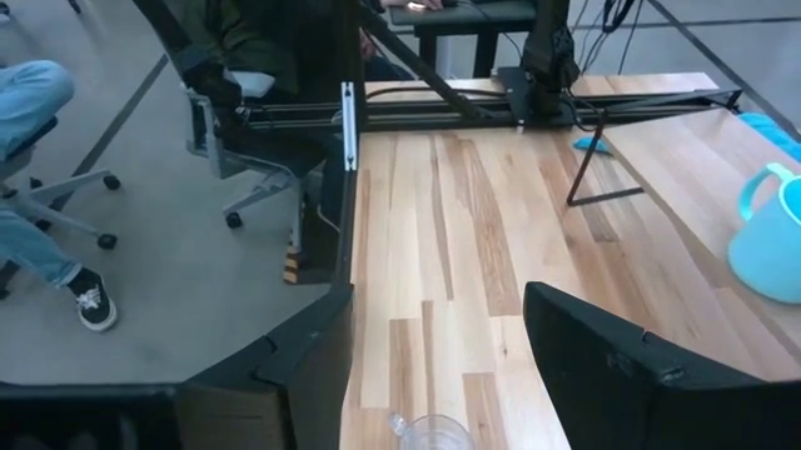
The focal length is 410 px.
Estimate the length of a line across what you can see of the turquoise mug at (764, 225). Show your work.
Physical size ≈ 12.2 cm
Edges: (764, 169), (764, 295)
Size in pixels = 295 − 169 = 126 px
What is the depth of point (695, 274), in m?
0.565
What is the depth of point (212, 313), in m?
1.491
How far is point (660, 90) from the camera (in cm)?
85.7
